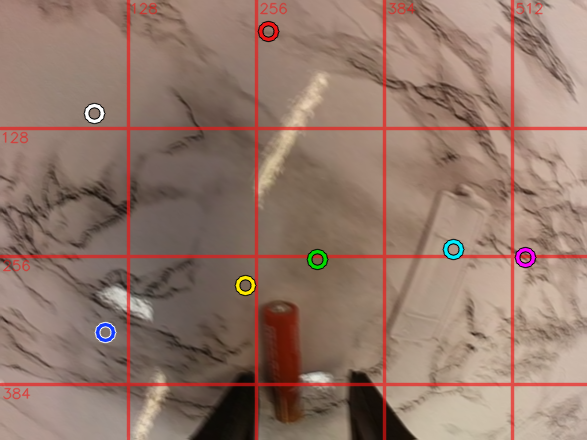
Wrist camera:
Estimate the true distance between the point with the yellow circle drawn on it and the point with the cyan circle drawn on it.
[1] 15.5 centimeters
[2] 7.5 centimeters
[2]
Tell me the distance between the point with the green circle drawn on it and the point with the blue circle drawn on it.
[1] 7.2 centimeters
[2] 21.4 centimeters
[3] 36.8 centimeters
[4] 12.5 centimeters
[1]
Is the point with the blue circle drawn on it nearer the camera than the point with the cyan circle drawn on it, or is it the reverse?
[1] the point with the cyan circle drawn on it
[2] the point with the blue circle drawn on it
[2]
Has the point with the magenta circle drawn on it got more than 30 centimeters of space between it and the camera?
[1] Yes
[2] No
[2]
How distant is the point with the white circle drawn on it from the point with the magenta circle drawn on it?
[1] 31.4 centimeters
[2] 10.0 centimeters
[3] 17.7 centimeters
[3]
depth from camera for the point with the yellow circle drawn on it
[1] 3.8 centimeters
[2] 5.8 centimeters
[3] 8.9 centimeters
[3]
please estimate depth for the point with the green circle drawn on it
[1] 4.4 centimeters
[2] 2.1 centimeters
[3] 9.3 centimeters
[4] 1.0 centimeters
[3]
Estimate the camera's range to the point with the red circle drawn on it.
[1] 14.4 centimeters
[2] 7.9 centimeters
[2]
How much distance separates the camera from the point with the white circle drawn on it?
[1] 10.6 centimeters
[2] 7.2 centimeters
[2]
